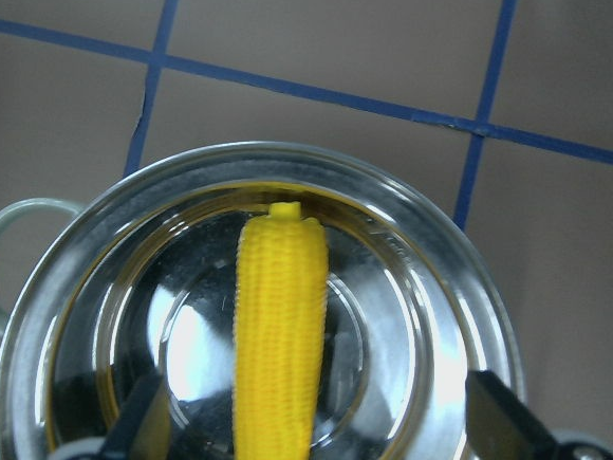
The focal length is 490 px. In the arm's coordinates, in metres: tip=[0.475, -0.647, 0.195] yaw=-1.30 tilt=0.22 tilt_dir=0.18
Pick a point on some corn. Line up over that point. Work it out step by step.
Corn: at (282, 259)
Where the gripper would land: (298, 339)
Gap right in the picture ~ -0.008 m
Gap up in the picture ~ 0.042 m
Picture right, in the arm's axes = (cos(yaw), sin(yaw)) = (cos(-1.30), sin(-1.30)) = (0.267, -0.964)
Picture up, in the arm's axes = (-sin(yaw), cos(yaw)) = (0.964, 0.267)
Move = gap right * picture right + gap up * picture up = -0.008 * (0.267, -0.964) + 0.042 * (0.964, 0.267) = (0.038, 0.019) m
Target = tip + move = (0.475, -0.647) + (0.038, 0.019) = (0.513, -0.628) m
Length of the move = sqrt(0.038**2 + 0.019**2) = 0.042 m
Already lined up (within 0.02 m)? 0.042 >= 0.02, so no
